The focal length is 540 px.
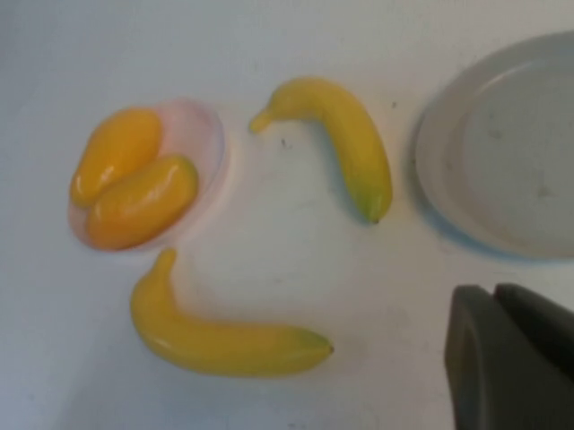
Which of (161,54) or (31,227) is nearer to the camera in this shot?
(31,227)

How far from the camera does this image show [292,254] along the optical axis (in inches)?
17.29

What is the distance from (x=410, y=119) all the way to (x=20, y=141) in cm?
53.1

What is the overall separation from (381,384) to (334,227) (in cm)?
13.1

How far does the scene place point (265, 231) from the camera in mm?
464

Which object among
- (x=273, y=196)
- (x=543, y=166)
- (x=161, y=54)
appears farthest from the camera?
(x=161, y=54)

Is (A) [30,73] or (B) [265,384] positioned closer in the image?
(B) [265,384]

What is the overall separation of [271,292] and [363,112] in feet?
0.541

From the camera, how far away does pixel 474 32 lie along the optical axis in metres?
0.472

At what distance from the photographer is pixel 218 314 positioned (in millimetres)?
443

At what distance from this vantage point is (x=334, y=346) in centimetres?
38.5

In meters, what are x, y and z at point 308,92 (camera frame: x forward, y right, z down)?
(0.469, 0.020, -0.116)

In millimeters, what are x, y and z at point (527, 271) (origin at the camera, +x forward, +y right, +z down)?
(352, 155, 29)

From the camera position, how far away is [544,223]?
0.359m

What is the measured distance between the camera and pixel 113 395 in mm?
453

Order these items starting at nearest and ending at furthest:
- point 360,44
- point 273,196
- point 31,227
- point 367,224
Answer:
point 367,224 < point 273,196 < point 360,44 < point 31,227

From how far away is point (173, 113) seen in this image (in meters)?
0.595

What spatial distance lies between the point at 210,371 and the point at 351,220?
6.16 inches

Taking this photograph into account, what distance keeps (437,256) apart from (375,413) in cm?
11.5

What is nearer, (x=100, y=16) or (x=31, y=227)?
(x=31, y=227)

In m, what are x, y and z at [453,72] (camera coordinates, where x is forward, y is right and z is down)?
(0.459, 0.141, -0.130)

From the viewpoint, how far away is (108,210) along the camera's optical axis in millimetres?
487

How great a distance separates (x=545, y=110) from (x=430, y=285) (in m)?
0.154
